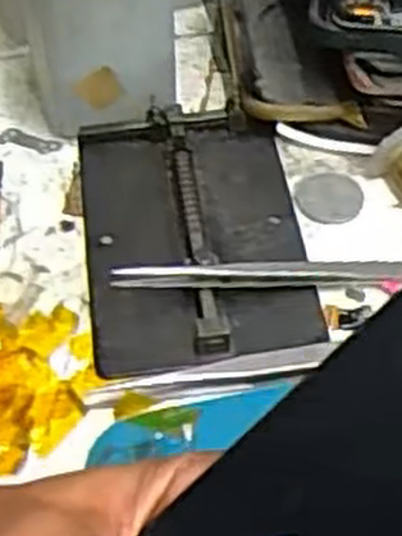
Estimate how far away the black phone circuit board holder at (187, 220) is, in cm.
36.7
